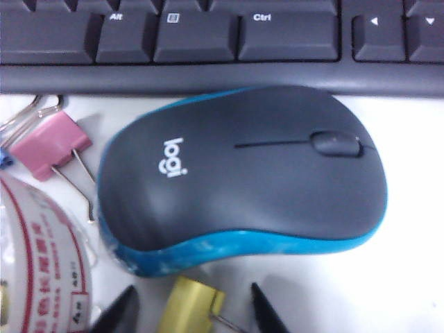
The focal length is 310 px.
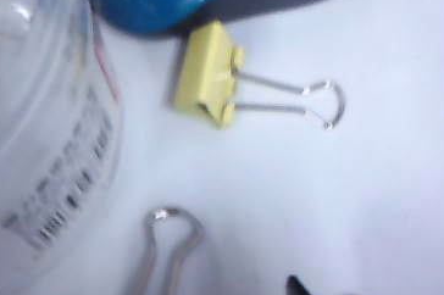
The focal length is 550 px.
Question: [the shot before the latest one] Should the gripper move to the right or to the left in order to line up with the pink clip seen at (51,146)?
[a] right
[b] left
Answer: b

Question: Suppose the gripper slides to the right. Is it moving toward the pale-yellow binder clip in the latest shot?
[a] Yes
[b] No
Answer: a

